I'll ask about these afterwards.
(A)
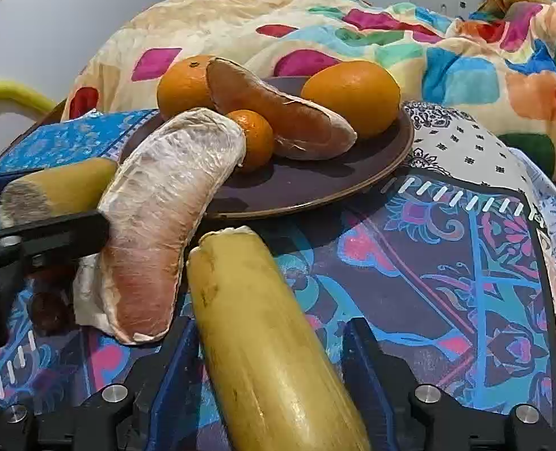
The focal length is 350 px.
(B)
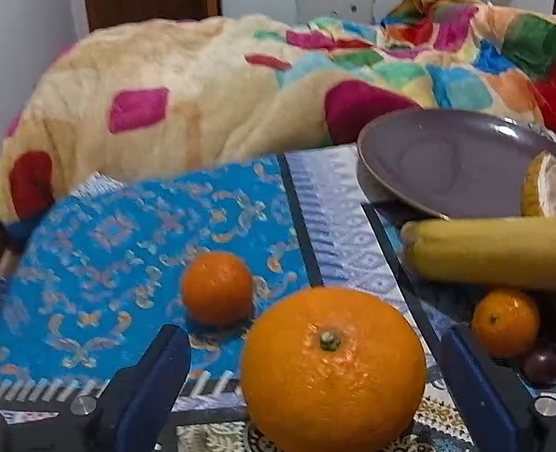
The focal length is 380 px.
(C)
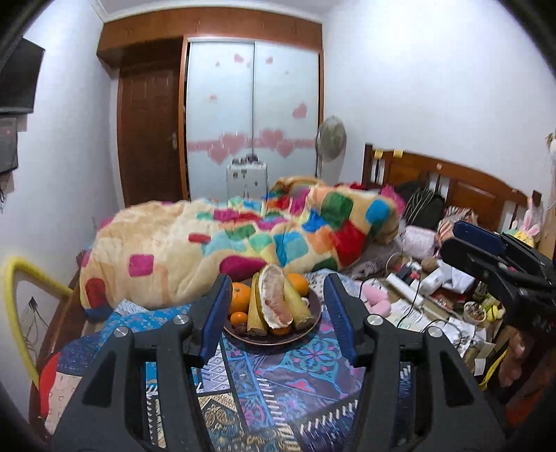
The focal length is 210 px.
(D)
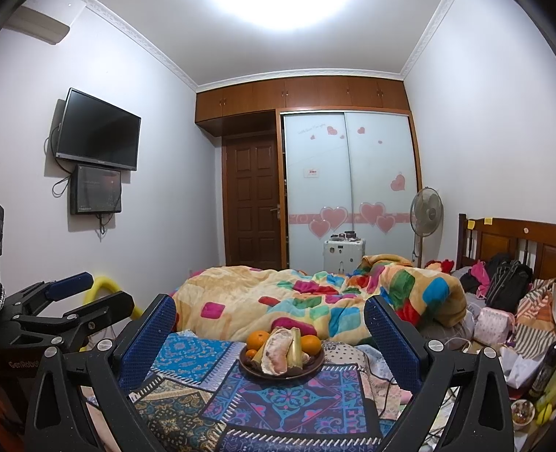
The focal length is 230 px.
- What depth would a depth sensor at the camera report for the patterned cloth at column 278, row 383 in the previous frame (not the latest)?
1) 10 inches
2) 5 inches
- 1) 10 inches
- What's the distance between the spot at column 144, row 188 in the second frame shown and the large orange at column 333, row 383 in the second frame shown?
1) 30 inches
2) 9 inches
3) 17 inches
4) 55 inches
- 2) 9 inches
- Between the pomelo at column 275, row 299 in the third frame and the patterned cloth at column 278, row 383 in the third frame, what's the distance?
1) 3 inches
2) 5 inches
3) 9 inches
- 2) 5 inches
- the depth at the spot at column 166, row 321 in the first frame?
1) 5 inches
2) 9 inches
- 1) 5 inches
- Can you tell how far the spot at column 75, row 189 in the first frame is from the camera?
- 6 inches
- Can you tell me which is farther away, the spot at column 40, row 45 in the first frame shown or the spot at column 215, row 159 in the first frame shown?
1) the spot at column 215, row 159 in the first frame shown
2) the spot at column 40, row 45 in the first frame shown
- 2) the spot at column 40, row 45 in the first frame shown
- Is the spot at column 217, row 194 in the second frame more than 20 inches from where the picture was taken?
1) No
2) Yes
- 1) No
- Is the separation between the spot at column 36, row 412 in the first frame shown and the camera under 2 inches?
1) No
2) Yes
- 1) No
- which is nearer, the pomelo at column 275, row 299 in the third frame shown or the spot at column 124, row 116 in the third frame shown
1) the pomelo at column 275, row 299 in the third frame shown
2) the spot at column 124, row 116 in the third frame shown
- 1) the pomelo at column 275, row 299 in the third frame shown
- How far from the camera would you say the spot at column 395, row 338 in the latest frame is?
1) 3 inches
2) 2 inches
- 1) 3 inches
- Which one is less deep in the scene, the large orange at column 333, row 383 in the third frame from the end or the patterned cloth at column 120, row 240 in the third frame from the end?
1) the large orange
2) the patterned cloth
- 1) the large orange
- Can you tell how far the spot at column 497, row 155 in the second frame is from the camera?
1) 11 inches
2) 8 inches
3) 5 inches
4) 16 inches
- 1) 11 inches
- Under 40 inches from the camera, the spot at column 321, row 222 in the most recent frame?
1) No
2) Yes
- 1) No
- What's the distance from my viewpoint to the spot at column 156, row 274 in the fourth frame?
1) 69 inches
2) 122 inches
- 1) 69 inches
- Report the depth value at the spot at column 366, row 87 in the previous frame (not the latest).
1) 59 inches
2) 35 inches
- 1) 59 inches
